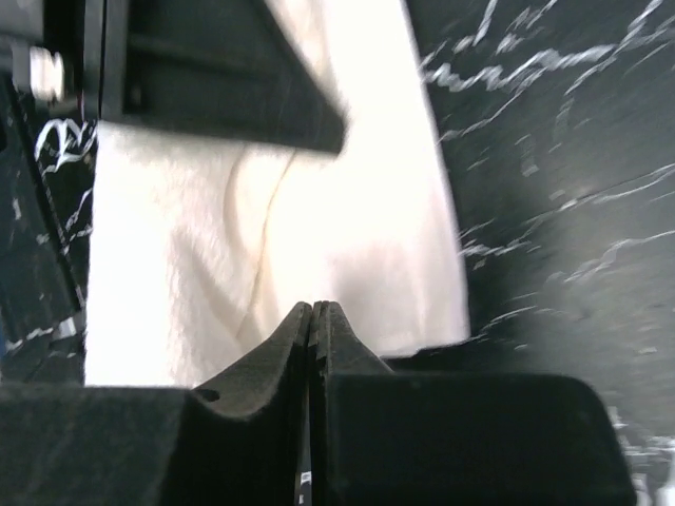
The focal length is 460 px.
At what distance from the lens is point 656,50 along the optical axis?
5.72 inches

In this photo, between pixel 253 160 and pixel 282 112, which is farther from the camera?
pixel 253 160

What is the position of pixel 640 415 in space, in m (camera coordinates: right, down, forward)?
(0.101, 0.054, 0.151)

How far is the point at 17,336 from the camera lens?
27.2cm

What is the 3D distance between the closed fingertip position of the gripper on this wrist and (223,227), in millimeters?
50

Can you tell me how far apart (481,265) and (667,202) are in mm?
61

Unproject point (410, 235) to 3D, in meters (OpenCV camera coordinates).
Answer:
(0.026, -0.006, 0.165)

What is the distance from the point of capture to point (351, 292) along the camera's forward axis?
16.8 centimetres

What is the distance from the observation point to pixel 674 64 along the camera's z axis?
14.4 centimetres

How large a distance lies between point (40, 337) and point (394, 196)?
0.751 feet

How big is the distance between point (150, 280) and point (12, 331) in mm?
178

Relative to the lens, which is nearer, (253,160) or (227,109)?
(227,109)

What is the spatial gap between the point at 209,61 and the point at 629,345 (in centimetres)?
16.3

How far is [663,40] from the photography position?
14.4 centimetres

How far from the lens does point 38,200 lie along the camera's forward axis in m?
0.26

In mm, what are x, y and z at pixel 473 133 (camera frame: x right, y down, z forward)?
(50, -44, 168)

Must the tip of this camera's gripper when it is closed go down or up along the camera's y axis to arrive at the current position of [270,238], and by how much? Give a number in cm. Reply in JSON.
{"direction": "up", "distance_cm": 2.4}

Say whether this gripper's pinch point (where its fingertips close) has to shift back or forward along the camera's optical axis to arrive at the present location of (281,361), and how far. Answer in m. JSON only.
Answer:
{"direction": "back", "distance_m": 0.059}

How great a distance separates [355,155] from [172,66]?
0.225 feet

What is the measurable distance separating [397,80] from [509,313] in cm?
9.6

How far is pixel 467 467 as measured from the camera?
0.03 metres

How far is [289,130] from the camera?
15.9cm

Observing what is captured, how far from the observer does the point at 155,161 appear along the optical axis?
168 mm

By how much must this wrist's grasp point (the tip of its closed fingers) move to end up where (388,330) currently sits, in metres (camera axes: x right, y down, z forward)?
(0.027, 0.010, 0.018)
